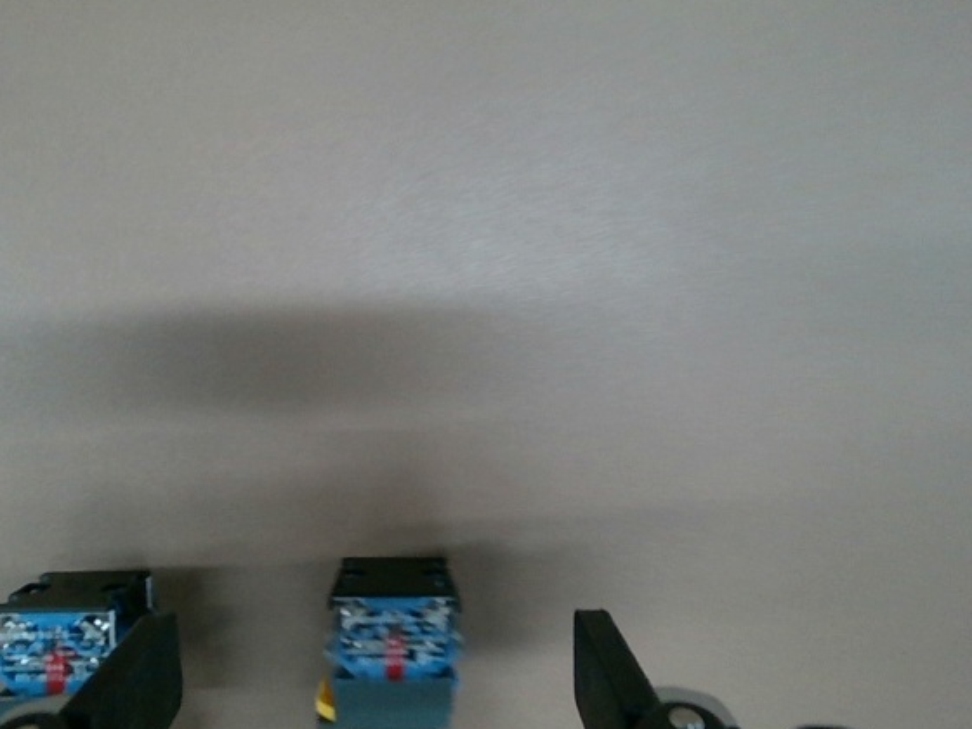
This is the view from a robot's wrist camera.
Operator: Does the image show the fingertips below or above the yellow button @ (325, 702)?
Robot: above
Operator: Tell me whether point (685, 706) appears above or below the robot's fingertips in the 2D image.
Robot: below
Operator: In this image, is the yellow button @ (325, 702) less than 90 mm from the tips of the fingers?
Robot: yes
